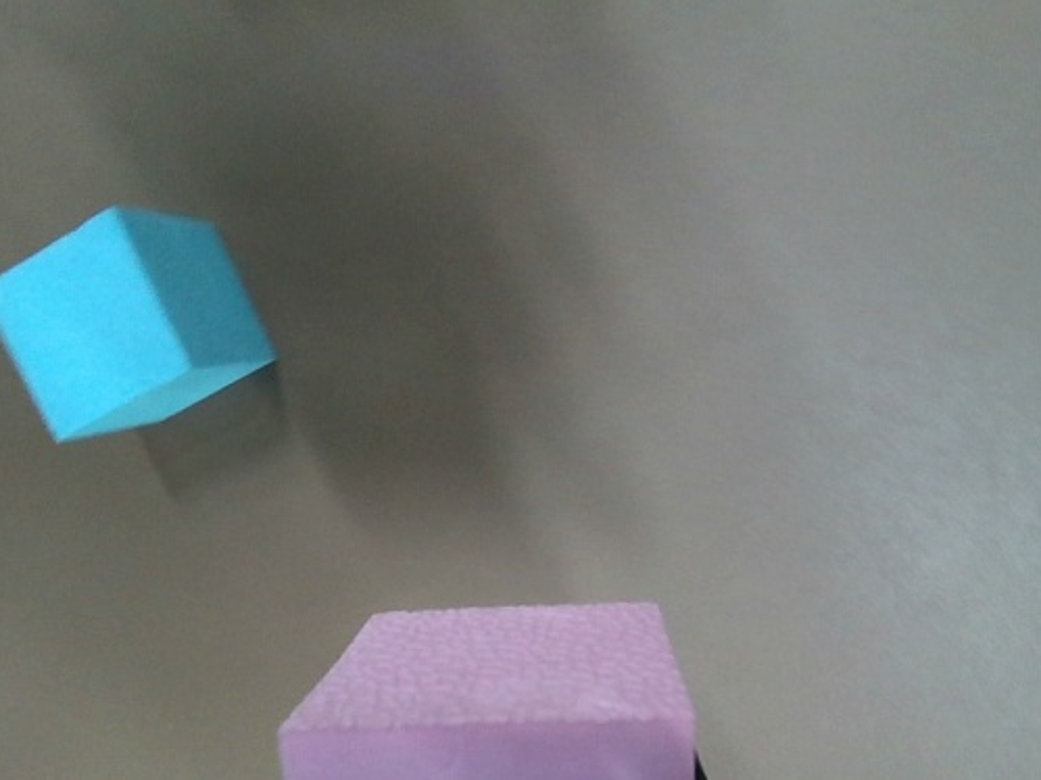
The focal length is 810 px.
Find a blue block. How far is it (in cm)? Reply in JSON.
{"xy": [126, 320], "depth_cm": 26.6}
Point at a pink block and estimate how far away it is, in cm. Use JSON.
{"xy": [487, 766], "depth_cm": 10.8}
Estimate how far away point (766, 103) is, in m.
0.277
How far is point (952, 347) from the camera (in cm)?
28.2
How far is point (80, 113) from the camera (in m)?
0.318
